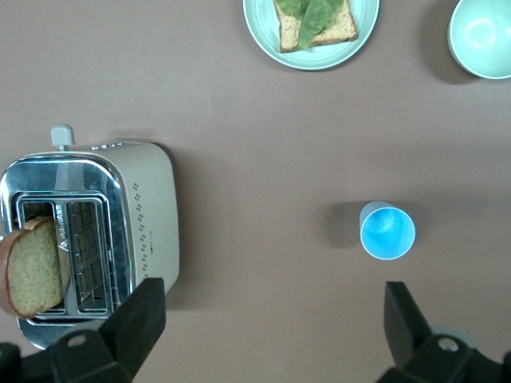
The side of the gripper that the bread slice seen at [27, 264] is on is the left.
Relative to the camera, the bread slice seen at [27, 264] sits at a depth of 42 cm.
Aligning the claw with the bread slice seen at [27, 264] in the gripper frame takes 30 cm left and 8 cm down.
